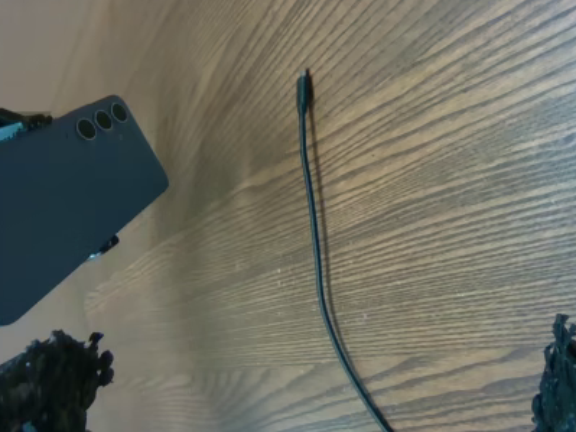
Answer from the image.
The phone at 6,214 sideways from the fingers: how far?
15.5cm left
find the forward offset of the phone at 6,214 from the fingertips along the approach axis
12.9cm
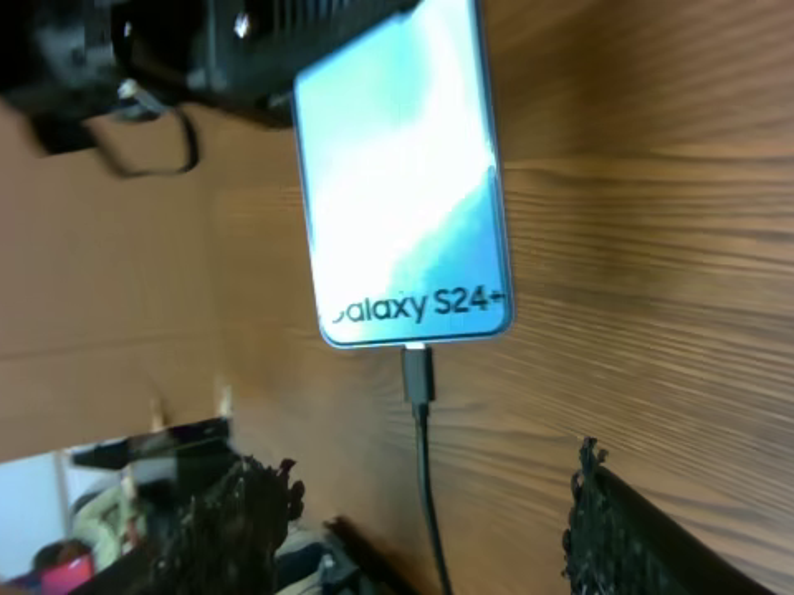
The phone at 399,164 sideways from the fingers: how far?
1.2cm left
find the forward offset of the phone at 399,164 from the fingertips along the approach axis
11.5cm
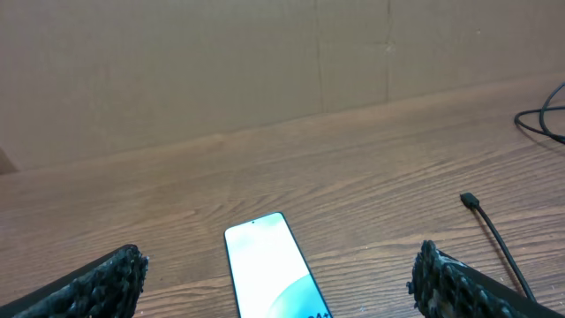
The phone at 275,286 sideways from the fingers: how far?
0.6cm left
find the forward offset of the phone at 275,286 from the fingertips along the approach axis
11.8cm
